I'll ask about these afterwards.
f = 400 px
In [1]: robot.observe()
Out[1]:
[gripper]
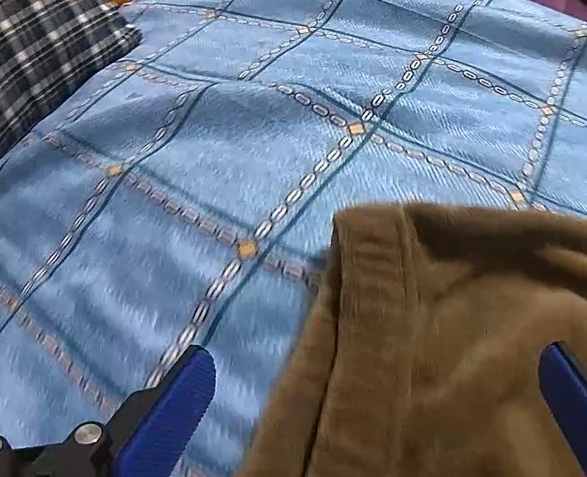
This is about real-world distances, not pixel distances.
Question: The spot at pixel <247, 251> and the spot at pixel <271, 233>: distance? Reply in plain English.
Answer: Straight-line distance, the spot at pixel <247, 251> to the spot at pixel <271, 233>: 1.9 centimeters.

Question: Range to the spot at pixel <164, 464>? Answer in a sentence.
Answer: In this image, the depth of the spot at pixel <164, 464> is roughly 8.2 centimeters.

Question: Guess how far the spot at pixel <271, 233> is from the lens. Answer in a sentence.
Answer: The estimated depth of the spot at pixel <271, 233> from the camera is 25.3 centimeters.

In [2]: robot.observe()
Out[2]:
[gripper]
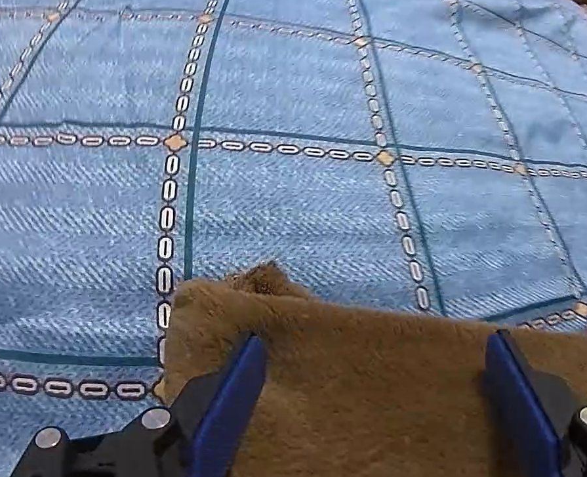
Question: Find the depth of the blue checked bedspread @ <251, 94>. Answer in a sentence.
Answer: Measured from the camera, the blue checked bedspread @ <251, 94> is 24.8 centimeters away.

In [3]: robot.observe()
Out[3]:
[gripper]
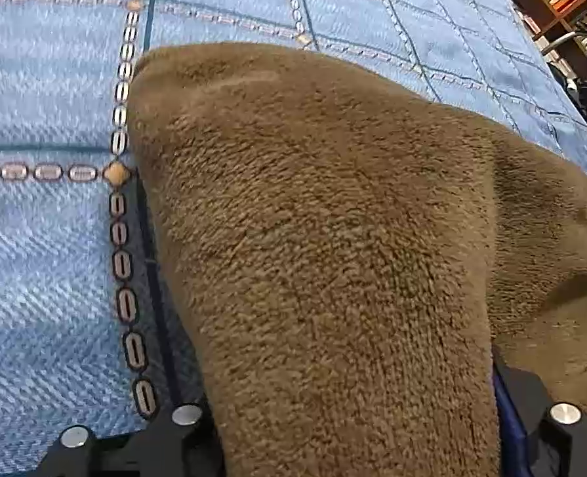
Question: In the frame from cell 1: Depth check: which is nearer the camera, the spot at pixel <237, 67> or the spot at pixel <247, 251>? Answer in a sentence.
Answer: Depth-wise, of the spot at pixel <237, 67> and the spot at pixel <247, 251>, the nearer is the spot at pixel <247, 251>.

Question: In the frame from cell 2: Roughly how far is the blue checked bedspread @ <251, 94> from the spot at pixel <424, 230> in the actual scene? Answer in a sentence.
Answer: distance from the blue checked bedspread @ <251, 94> to the spot at pixel <424, 230> is roughly 13.9 centimeters

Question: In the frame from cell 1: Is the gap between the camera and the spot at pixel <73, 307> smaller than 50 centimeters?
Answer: yes

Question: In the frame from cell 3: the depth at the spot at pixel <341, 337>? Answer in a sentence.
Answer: Along the camera's viewing axis, the spot at pixel <341, 337> is 7.5 centimeters out.

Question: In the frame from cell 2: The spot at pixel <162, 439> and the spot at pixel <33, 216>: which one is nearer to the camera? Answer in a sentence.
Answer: Comparing the spot at pixel <162, 439> and the spot at pixel <33, 216>, the smaller distance from the camera belongs to the spot at pixel <162, 439>.

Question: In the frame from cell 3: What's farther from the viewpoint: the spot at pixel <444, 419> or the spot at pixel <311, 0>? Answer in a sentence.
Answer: Looking at the spot at pixel <444, 419> and the spot at pixel <311, 0>, the one further back is the spot at pixel <311, 0>.

